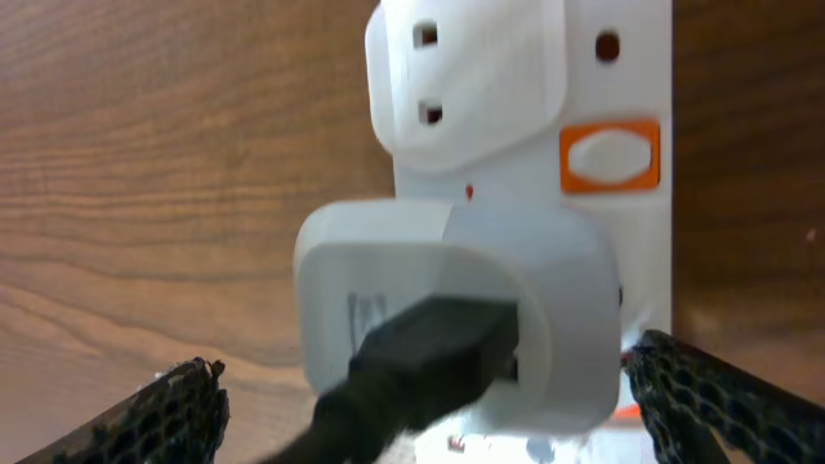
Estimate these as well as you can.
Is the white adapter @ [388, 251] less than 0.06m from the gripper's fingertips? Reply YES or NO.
YES
